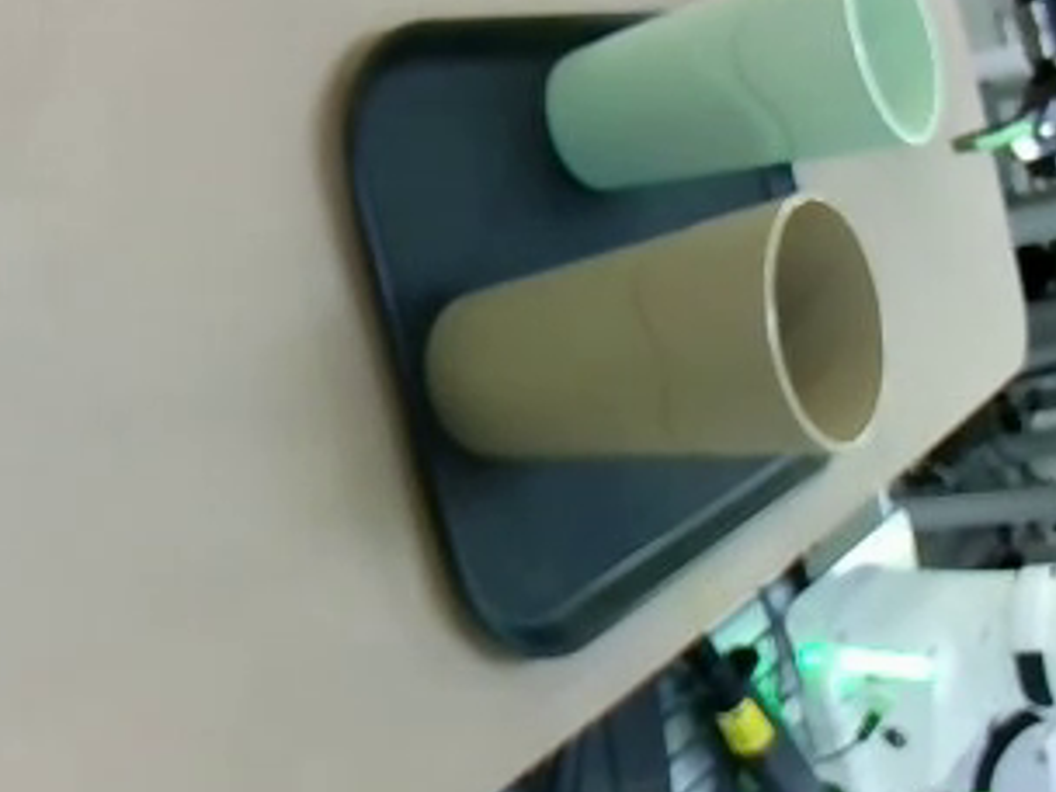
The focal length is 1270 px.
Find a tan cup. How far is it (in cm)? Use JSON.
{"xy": [724, 338], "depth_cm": 38.5}
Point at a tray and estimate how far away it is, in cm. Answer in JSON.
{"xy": [463, 192], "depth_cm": 51.4}
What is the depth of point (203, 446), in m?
0.408
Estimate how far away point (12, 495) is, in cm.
35.2
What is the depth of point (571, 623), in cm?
52.4
